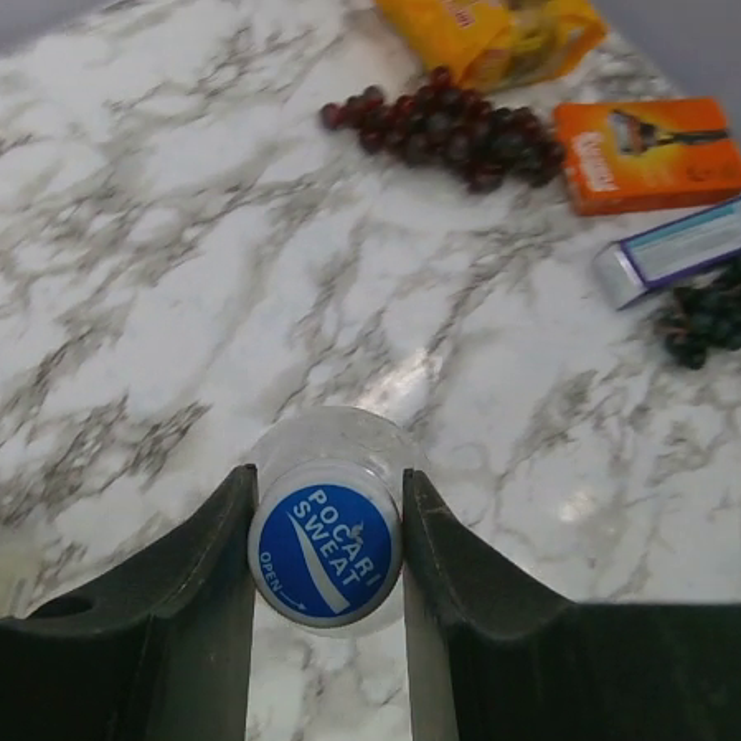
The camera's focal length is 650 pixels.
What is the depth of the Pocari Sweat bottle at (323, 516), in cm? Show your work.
Physical size: about 2.5 cm
Edge pixels: (259, 506), (399, 529)
Size in pixels = sqrt((399 - 259)^2 + (529 - 506)^2) = 142 px
Distance from the camera = focal length * physical size / size in pixels = 650 * 2.5 / 142 = 11.4 cm
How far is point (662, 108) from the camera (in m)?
0.599
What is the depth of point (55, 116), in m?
0.496
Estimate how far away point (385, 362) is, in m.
0.490
